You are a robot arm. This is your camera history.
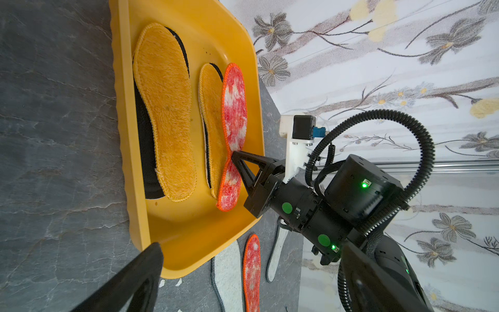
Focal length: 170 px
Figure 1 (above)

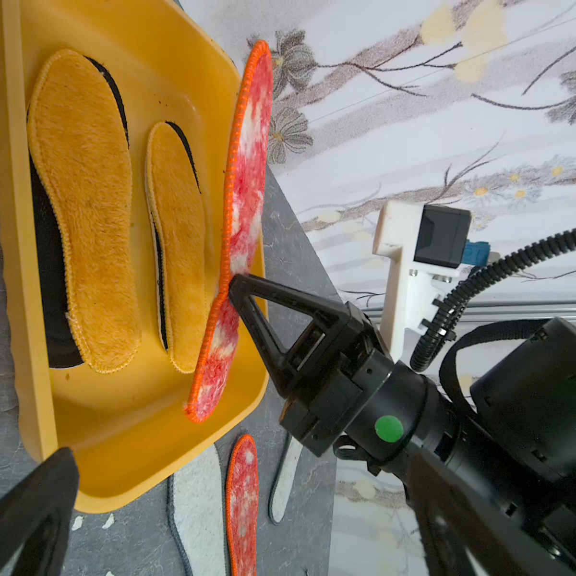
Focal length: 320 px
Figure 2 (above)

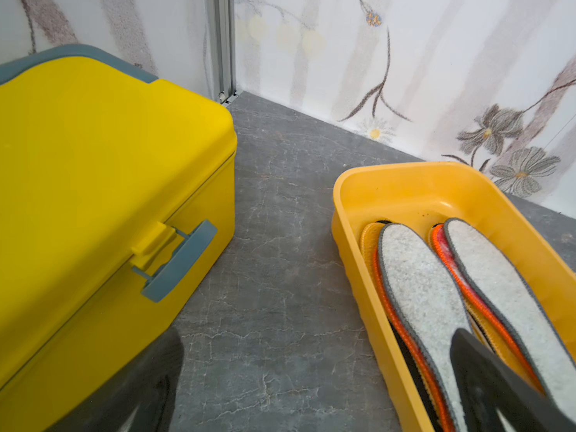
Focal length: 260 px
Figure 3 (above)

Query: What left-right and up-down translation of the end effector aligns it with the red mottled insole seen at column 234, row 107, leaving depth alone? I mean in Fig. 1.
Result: 1.3 inches left and 0.9 inches up
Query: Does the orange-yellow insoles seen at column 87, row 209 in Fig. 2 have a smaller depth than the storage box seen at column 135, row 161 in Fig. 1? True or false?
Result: false
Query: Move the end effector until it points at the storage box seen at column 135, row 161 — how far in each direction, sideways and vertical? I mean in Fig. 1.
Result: 4.4 inches left and 0.4 inches up
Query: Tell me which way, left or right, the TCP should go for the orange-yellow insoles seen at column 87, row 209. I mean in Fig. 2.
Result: left
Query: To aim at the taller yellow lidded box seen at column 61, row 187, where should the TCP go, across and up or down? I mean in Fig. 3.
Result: 5.0 inches left and 1.3 inches up
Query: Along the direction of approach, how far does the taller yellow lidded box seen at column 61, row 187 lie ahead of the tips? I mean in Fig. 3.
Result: about 2.1 inches
